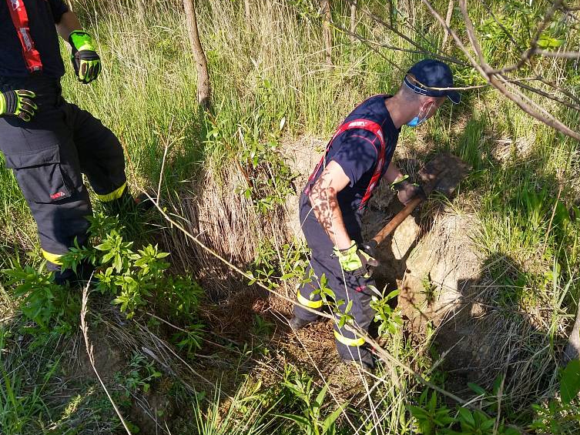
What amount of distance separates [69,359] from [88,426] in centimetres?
38

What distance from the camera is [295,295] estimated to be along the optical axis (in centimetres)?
331

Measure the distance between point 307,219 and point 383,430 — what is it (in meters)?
1.24

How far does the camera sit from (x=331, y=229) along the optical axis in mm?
2361

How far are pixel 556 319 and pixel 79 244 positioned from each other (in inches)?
104

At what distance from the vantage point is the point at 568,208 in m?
2.85

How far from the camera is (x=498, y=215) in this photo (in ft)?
9.38

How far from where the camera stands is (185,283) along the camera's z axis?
2742mm

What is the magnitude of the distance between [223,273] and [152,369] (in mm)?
1133

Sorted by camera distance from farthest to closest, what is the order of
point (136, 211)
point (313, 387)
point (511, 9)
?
1. point (136, 211)
2. point (313, 387)
3. point (511, 9)

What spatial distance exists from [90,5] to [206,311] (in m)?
4.74

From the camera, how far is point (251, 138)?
3207 mm

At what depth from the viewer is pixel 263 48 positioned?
3.78 meters

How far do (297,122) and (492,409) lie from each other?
7.73 feet

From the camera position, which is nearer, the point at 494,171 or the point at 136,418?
the point at 136,418

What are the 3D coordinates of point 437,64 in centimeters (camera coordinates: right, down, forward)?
(79, -83, 243)

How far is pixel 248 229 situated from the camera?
11.0ft

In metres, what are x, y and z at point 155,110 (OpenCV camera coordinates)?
(-1.06, -0.84, 3.51)

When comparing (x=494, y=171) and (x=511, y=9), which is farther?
(x=494, y=171)

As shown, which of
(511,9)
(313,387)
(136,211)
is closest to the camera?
(511,9)

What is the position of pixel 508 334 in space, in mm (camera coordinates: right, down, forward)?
(1250, 670, 2572)

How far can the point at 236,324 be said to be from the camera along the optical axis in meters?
3.20
